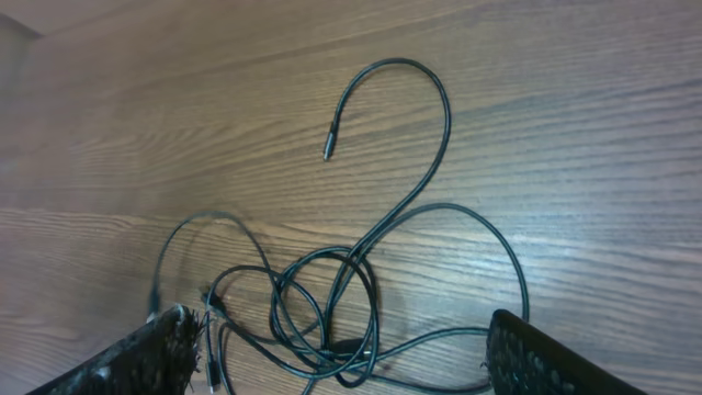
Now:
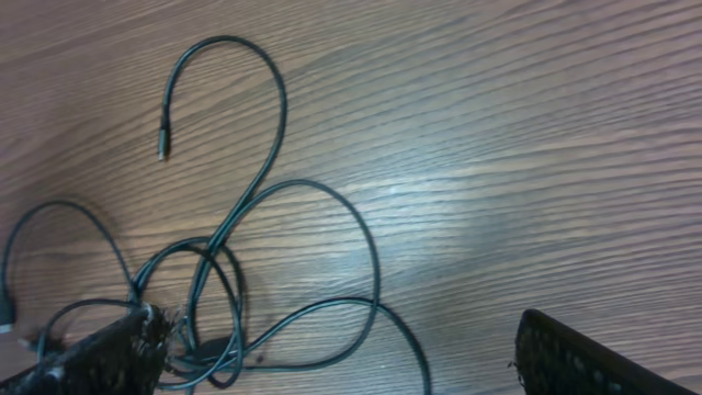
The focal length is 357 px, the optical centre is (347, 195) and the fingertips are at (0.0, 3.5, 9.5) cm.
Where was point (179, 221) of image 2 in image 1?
[339, 226]
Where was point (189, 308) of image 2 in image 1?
[327, 308]
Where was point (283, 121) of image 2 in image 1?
[443, 149]
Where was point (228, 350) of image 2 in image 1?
[362, 349]
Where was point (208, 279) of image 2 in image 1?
[352, 286]
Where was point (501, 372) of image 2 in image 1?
out of view
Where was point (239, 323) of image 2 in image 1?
[375, 326]
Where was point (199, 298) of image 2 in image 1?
[338, 302]
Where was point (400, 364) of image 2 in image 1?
out of view
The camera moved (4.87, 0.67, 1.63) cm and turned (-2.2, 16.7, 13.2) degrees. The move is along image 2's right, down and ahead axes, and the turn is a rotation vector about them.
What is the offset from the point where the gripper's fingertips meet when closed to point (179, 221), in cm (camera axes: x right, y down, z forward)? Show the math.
In image 1: (339, 226)
Lens distortion: small
With the camera's turn undone = (339, 226) rotated by (2.2, -16.7, -13.2) degrees = (238, 227)
Disparity in x = 238 − 179 = 59 px
Pixels from centre = 238 − 347 = -109 px
Depth = (focal length × move right − pixels from centre × move ahead) ÷ disparity = (357 × 4.87 − (-109) × 1.63) ÷ 59 = (1738.59 − (-177.67)) ÷ 59 = 1916.26 ÷ 59 = 32.5 cm
Right of the camera ≈ -15.5 cm
Down from the camera ≈ 2.3 cm
Offset = (right, down, depth) − fingertips = (-15.5, 2.3, 32.5) − (0.0, 3.5, 9.5) = (-15.5, -1.2, 23.0) cm
Between the fingers? no
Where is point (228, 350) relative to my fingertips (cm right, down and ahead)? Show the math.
In image 1: (362, 349)
Lens distortion: small
With the camera's turn undone = (362, 349) rotated by (2.2, -16.7, -13.2) degrees = (292, 340)
Disparity in x = 292 − 228 = 64 px
Pixels from centre = 292 − 347 = -55 px
Depth = (focal length × move right − pixels from centre × move ahead) ÷ disparity = (357 × 4.87 − (-55) × 1.63) ÷ 64 = (1738.59 − (-89.65)) ÷ 64 = 1828.24 ÷ 64 = 28.6 cm
Right of the camera = (x − centre x) × depth ÷ focal length = (228 − 347) × 28.6 ÷ 357 = -9.5 cm
Down from the camera = (y − centre y) × depth ÷ focal length = (350 − 195) × 28.6 ÷ 357 = 12.4 cm
Offset = (right, down, depth) − fingertips = (-9.5, 12.4, 28.6) − (0.0, 3.5, 9.5) = (-9.5, 8.9, 19.1) cm
Between the fingers? no
